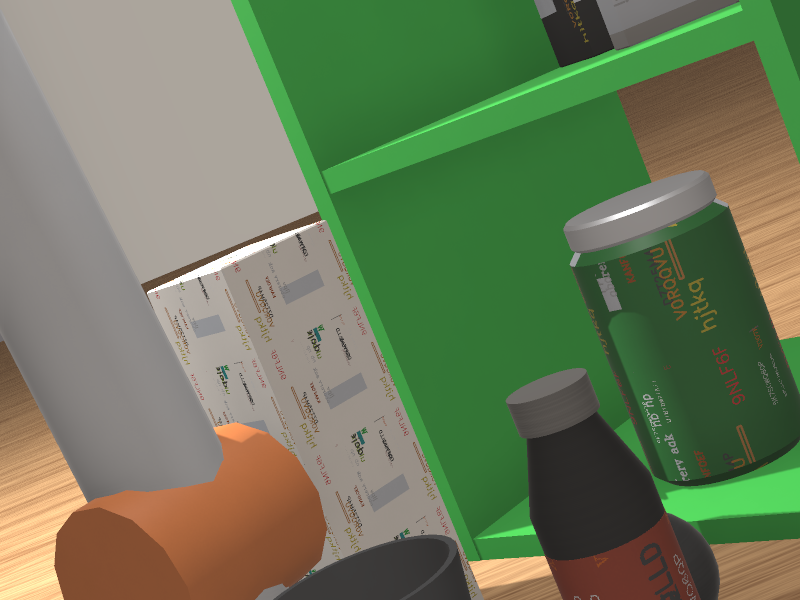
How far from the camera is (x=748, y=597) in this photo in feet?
2.02

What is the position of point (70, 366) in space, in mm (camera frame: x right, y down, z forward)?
(-139, 28, 612)

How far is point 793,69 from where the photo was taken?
572 mm

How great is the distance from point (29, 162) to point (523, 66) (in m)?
0.38

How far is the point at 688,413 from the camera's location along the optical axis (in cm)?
71.7

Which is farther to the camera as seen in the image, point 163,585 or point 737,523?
point 737,523

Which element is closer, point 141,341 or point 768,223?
point 141,341

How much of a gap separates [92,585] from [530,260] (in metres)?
0.35

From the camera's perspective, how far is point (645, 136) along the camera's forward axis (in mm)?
2902

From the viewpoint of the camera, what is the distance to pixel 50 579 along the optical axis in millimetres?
1178

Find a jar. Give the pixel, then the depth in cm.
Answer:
[685,330], 70.8 cm

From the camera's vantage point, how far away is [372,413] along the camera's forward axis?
703 millimetres

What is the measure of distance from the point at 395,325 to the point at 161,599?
0.773ft

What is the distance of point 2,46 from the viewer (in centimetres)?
62.0

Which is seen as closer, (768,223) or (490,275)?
(490,275)

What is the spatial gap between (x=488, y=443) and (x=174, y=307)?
0.21 m

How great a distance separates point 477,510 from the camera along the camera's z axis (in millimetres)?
803

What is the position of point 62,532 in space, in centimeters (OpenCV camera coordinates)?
(-14.5, 10.0, 62.5)
